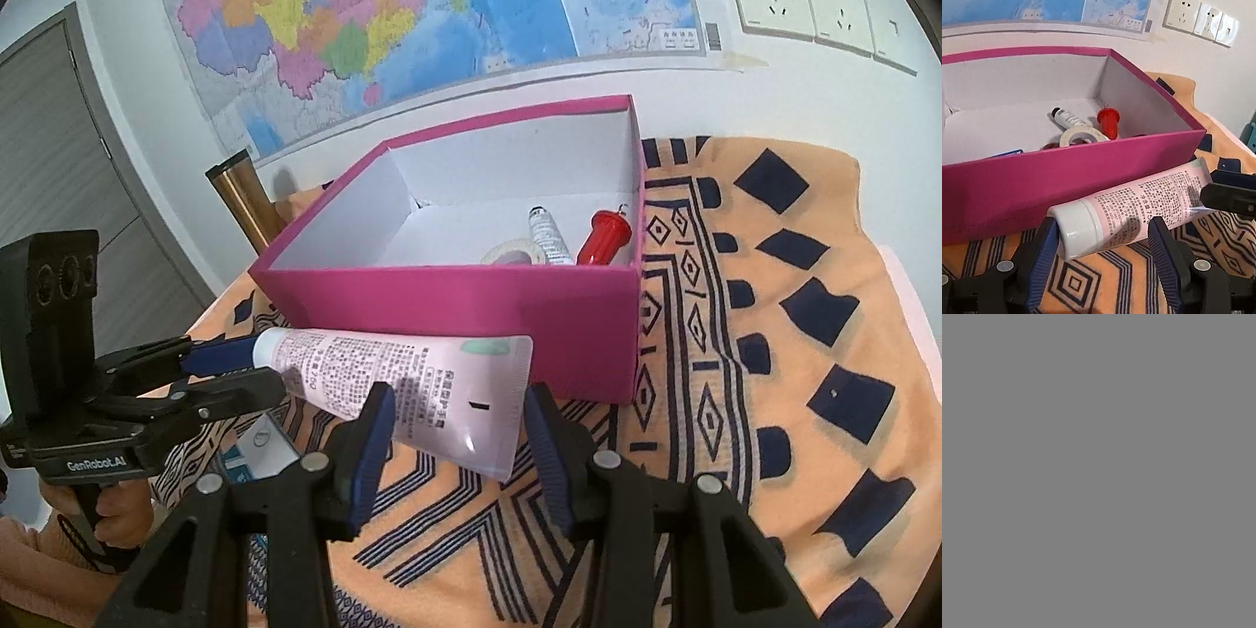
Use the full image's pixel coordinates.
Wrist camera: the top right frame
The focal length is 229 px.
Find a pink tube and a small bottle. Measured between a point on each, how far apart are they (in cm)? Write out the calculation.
Pink tube: pixel (1133, 210), depth ≈ 13.6 cm
Small bottle: pixel (1066, 120), depth ≈ 32.7 cm
Difference across the image ≈ 11.8 cm
Depth difference = 32.7 − 13.6 = 19.1 cm
Distance = √(difference across the image² + depth difference²) = √(11.8² + 19.1²) = 22.5 cm
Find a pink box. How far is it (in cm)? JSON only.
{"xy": [1015, 195], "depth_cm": 17.0}
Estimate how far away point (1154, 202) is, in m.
0.144
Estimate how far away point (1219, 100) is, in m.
0.639
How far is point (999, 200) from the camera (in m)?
0.165
